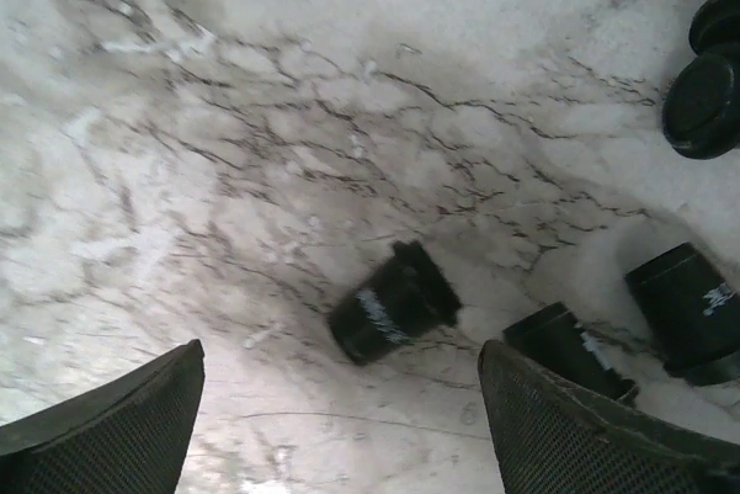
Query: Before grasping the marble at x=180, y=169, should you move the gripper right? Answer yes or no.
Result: No.
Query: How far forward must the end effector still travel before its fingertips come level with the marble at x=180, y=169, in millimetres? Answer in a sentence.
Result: Ignoring sideways offset, the marble at x=180, y=169 is ahead of the fingertips along the approach axis by 84 mm.
